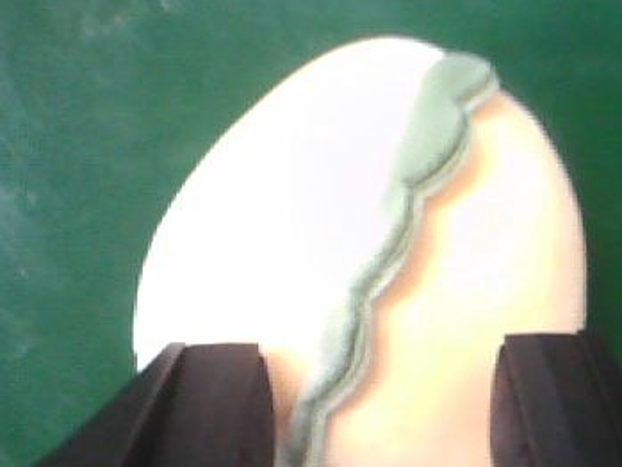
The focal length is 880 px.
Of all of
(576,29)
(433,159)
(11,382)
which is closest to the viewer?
(433,159)

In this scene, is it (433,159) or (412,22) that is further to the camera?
(412,22)

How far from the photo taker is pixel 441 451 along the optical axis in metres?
0.133

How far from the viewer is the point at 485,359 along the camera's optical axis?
130 mm

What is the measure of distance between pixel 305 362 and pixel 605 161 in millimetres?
98

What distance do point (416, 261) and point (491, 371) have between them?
0.066 feet

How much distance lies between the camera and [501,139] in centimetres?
13.6

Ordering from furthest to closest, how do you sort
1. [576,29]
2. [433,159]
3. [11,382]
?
1. [11,382]
2. [576,29]
3. [433,159]

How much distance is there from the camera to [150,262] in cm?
15.3

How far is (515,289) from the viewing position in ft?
0.437

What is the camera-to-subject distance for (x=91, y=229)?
21.2cm

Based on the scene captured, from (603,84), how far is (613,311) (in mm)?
50

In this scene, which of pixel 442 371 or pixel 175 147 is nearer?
pixel 442 371

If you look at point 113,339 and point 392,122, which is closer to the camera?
point 392,122

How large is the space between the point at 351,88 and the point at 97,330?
10.4cm

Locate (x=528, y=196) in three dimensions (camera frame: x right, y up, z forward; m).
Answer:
(0.034, 0.006, 0.137)

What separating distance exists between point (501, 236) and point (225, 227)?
0.140 feet

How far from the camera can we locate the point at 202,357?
0.108 metres

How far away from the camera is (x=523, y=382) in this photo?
3.80 inches

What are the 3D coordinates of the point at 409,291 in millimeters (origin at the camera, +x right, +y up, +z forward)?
(14, -8, 127)

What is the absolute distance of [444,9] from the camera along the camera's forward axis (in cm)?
19.0

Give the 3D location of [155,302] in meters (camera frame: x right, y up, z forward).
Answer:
(-0.025, -0.011, 0.145)
